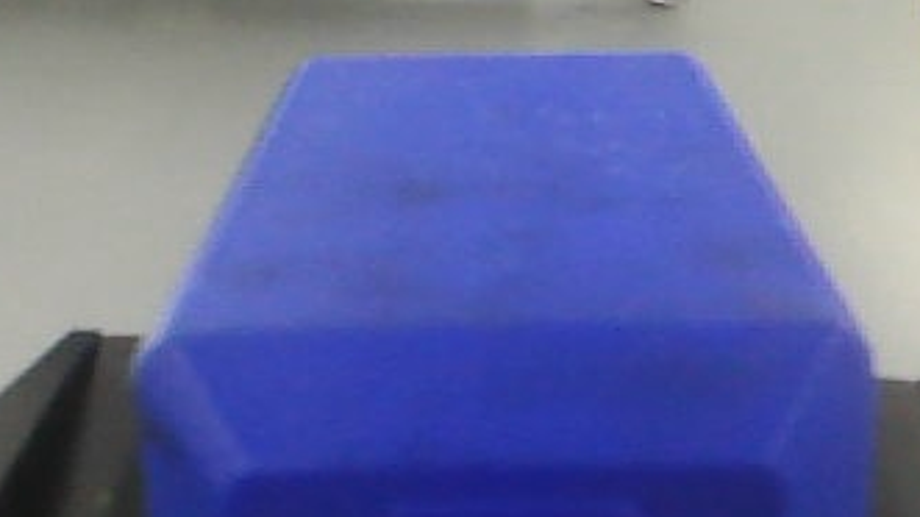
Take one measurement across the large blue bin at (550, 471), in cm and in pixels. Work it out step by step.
Physical span ≈ 4.4 cm
Edges: (148, 471), (868, 471)
Span in pixels = 868 - 148 = 720 px
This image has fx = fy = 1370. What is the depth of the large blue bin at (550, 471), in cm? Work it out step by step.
Depth = focal length × physical span / span in pixels = 1370 × 4.4 / 720 = 8.4 cm
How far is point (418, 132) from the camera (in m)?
0.115
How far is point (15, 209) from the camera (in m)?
1.819
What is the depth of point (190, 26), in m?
2.213
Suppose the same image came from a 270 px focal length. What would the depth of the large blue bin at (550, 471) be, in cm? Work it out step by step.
Depth = focal length × physical span / span in pixels = 270 × 4.4 / 720 = 1.6 cm
